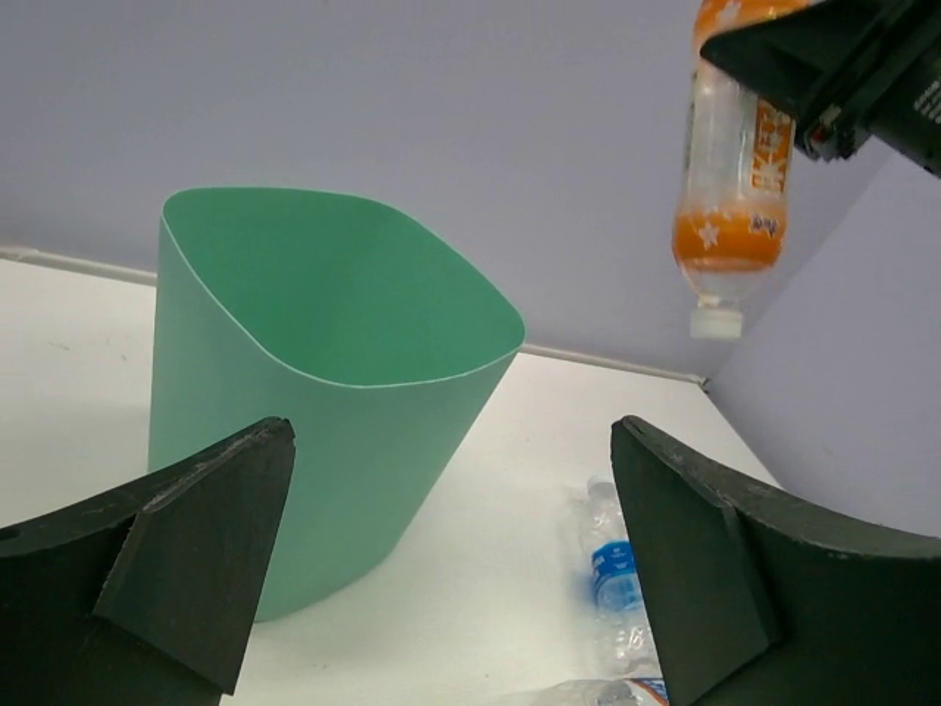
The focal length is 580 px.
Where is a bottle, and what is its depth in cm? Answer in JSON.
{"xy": [730, 221], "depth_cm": 32.7}
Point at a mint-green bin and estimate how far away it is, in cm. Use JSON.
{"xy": [312, 308], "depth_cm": 49.4}
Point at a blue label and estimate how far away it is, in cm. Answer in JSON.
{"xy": [612, 559], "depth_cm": 56.2}
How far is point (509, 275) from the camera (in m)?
0.845
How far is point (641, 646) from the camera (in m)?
0.523
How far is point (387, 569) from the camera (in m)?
0.508
